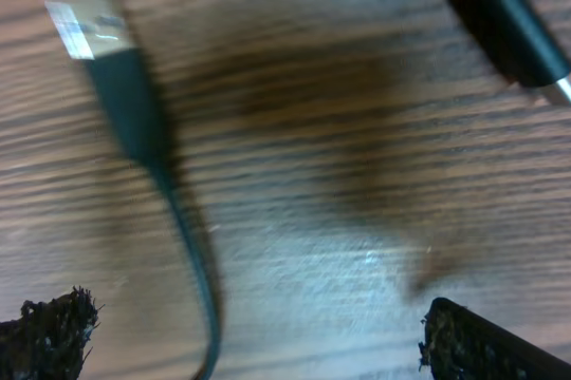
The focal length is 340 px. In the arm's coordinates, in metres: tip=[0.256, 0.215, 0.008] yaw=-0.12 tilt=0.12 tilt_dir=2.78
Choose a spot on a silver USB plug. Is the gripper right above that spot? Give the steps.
Silver USB plug: pixel (89, 21)
Spot straight below the gripper: (266, 277)
Offset right in the picture ≈ -0.046 m
Offset up in the picture ≈ 0.074 m
Picture right, in the arm's axes = (cos(yaw), sin(yaw)) = (cos(-0.12), sin(-0.12)) = (0.993, -0.120)
Picture up, in the arm's axes = (-sin(yaw), cos(yaw)) = (0.120, 0.993)
Move = offset right × picture right + offset up × picture up = -0.046 × (0.993, -0.120) + 0.074 × (0.120, 0.993) = (-0.037, 0.079) m
New position = tip + move = (0.256, 0.215) + (-0.037, 0.079) = (0.219, 0.294) m
Distance to move = √((-0.037)² + 0.079²) = 0.087 m
Lined up (within 0.02 m)? 0.087 ≥ 0.02, so no
